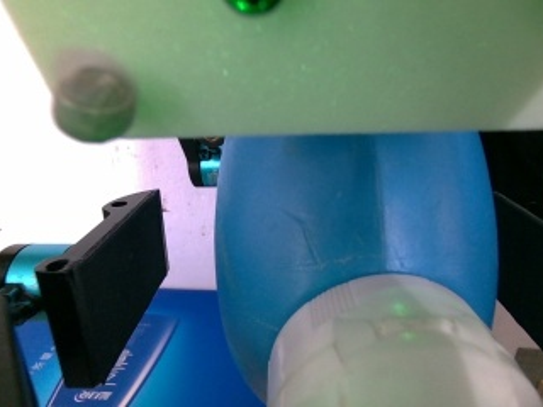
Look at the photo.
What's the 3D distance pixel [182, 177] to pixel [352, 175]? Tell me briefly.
Just about 10.8 inches.

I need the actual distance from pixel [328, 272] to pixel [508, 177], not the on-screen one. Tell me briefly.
About 16.3 inches, straight-line.

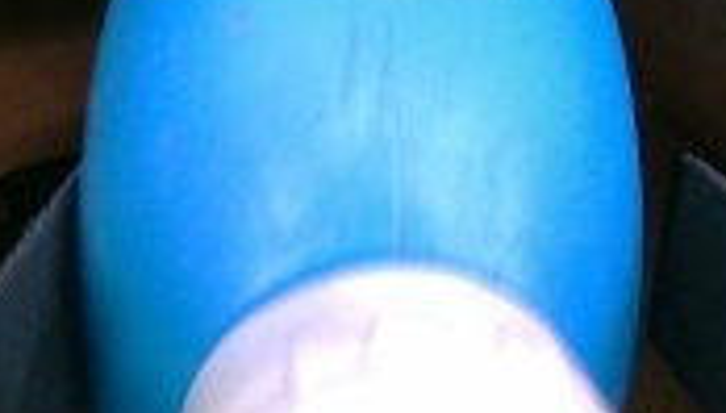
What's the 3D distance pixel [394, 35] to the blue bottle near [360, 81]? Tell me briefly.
Just about 0.2 inches.

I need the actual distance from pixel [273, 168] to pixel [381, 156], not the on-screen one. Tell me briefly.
About 0.4 inches, straight-line.

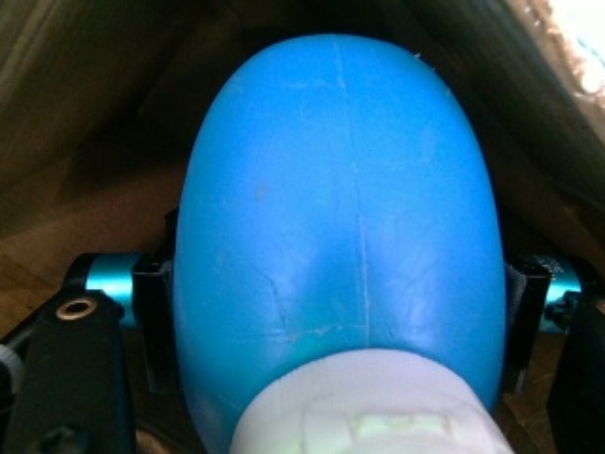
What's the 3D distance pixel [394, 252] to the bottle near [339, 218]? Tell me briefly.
Just about 0.4 inches.

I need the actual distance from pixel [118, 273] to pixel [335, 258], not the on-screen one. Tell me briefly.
About 1.8 inches, straight-line.

